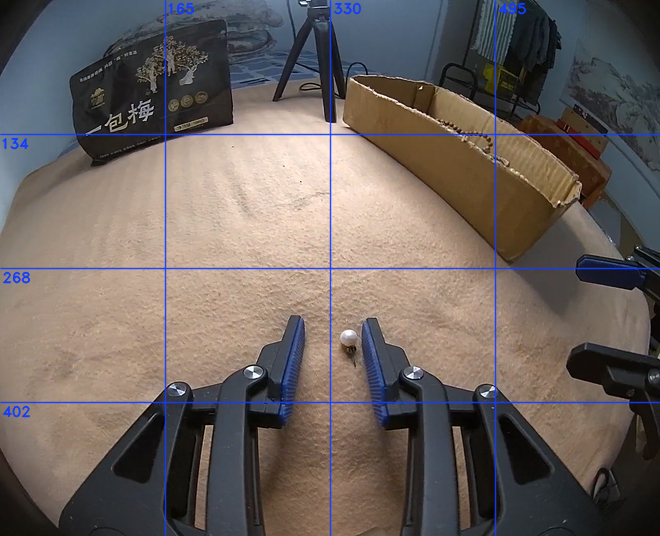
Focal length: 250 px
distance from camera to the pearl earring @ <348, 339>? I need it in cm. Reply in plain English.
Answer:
The pearl earring @ <348, 339> sits about 12.1 centimetres away.
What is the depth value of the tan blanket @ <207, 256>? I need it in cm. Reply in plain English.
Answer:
Looks like 14.9 centimetres.
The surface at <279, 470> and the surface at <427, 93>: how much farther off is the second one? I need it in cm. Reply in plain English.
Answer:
Something like 22.1 centimetres.
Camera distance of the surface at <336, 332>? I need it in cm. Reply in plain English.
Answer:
Looks like 12.6 centimetres.
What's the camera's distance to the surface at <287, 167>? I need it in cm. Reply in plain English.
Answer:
About 21.5 centimetres from the camera.
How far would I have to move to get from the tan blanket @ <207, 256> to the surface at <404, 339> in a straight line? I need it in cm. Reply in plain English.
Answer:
12.8 centimetres
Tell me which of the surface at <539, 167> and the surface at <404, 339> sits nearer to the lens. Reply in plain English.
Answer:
Closer: the surface at <404, 339>
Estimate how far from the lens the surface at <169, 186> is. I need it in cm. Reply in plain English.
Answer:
About 19.2 centimetres from the camera.
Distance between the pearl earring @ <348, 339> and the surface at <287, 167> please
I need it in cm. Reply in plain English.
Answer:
roughly 16.2 centimetres
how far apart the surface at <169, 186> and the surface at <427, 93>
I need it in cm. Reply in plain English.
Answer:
About 36.5 centimetres.
